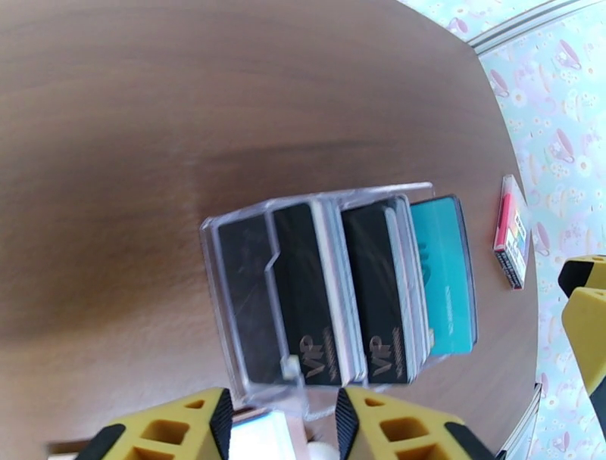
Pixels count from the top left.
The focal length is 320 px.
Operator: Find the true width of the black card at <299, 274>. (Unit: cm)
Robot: Around 2.2 cm.
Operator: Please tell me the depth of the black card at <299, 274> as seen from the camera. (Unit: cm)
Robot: Around 13.9 cm.
